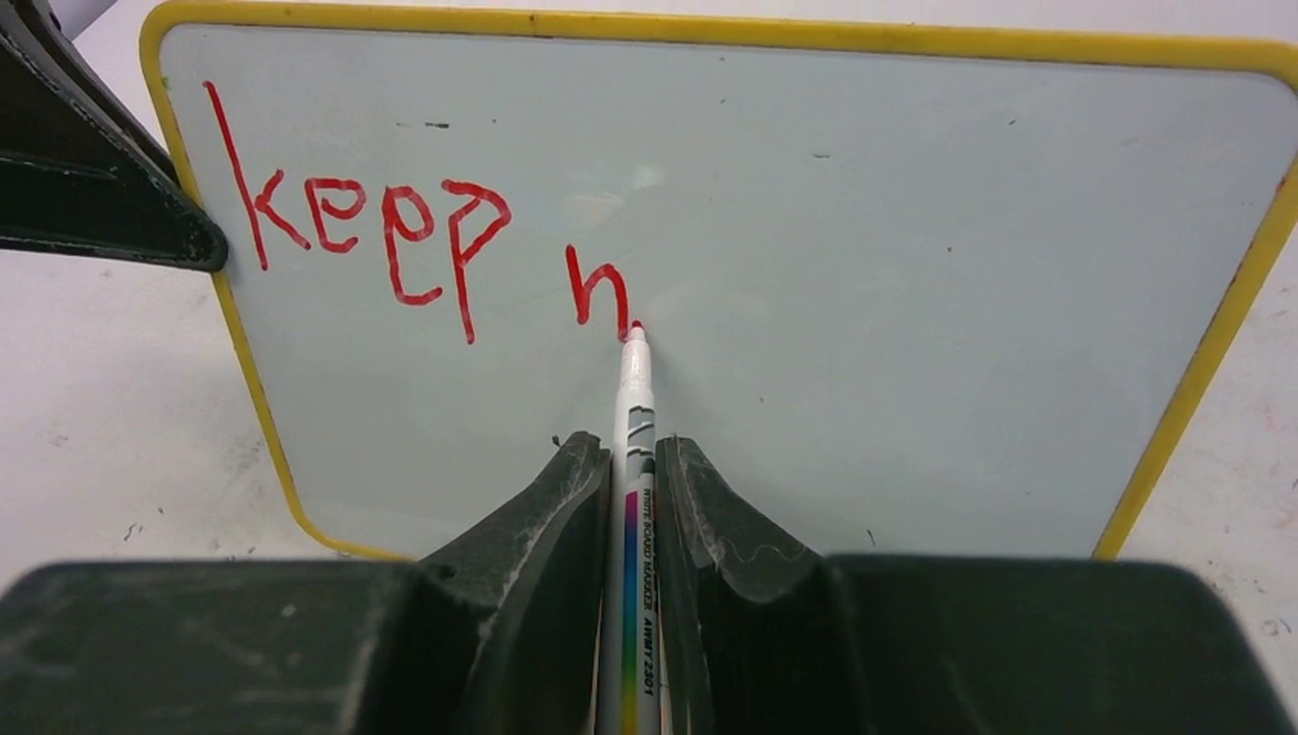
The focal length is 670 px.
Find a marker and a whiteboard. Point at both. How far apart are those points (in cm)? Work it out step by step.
Marker: pixel (628, 627), depth: about 11.0 cm
Whiteboard: pixel (922, 241), depth: about 16.3 cm
Difference across the image: about 10.3 cm
Depth difference = 16.3 - 11.0 = 5.3 cm
Total distance = sqrt(difference across the image^2 + depth difference^2) = sqrt(10.3^2 + 5.3^2) = 11.6 cm
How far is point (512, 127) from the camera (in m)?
0.176
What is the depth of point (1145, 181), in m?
0.144
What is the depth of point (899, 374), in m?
0.183
